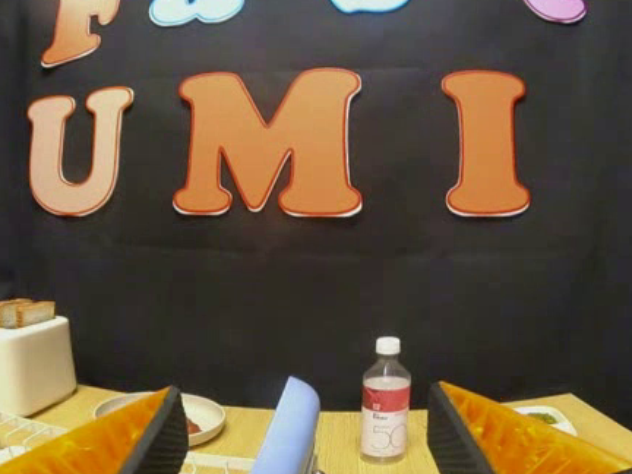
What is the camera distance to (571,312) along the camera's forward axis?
2.537ft

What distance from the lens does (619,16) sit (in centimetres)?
77.8

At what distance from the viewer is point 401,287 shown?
32.05 inches

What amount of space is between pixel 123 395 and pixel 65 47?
87.8 cm

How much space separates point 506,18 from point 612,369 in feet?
2.663

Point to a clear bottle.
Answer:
(386,401)

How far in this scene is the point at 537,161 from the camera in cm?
79.5

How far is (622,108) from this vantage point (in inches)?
30.46

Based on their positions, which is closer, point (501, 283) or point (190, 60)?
point (501, 283)

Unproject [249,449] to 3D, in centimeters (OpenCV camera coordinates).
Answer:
(-8.7, 33.2, 58.5)

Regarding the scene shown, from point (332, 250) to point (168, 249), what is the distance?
1.003 feet

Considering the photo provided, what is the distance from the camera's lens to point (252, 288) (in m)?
0.845

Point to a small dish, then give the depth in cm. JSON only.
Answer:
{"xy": [202, 411], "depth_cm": 69.4}

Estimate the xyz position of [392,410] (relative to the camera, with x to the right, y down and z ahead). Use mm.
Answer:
(89, 231, 518)

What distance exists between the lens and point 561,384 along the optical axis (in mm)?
767

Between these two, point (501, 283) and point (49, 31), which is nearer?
point (501, 283)

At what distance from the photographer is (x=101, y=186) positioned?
35.16 inches

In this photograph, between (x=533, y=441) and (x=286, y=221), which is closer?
(x=533, y=441)

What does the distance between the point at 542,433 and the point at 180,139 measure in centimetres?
88.1

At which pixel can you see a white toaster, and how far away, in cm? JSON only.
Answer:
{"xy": [15, 362], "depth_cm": 56.7}
